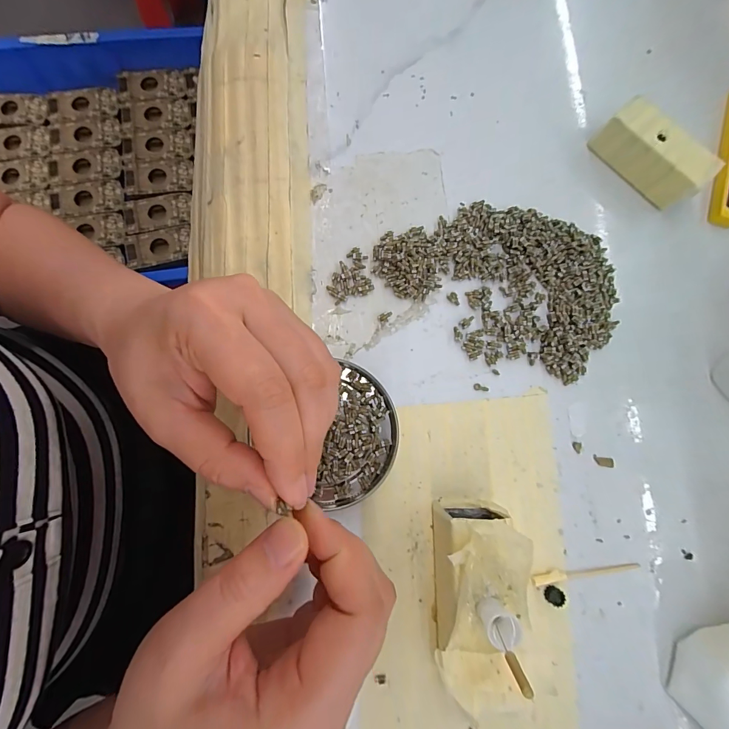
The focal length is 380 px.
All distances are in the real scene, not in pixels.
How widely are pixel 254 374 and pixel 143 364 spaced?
0.054 metres

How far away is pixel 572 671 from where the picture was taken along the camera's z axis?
0.210 m

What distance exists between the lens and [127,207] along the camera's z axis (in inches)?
19.35

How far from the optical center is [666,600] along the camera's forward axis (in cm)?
21.9

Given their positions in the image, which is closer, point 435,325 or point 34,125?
point 435,325

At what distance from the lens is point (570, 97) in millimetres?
260

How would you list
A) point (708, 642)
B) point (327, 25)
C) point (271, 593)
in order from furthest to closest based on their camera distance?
point (327, 25) → point (708, 642) → point (271, 593)

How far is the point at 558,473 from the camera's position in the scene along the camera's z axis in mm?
224

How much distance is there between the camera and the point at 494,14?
0.267 meters

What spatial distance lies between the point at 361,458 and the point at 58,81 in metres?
0.725

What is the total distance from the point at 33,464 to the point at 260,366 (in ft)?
0.510

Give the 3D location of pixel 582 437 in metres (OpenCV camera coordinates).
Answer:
(0.123, 0.041, 0.227)

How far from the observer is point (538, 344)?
23.0cm

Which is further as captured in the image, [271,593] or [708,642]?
[708,642]

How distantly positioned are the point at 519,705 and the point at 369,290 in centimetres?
21.0

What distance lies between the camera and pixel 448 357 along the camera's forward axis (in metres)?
0.227

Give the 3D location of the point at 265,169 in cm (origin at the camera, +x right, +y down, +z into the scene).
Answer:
(-6.2, -12.1, 22.5)

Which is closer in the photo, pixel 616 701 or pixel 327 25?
pixel 616 701

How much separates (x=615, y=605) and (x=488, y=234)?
216 millimetres

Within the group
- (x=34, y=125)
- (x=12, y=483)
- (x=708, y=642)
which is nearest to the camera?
(x=12, y=483)

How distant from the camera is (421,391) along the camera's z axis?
22.3 centimetres

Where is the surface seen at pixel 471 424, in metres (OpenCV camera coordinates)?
(0.060, 0.034, 0.223)

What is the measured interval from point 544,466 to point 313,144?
0.243m
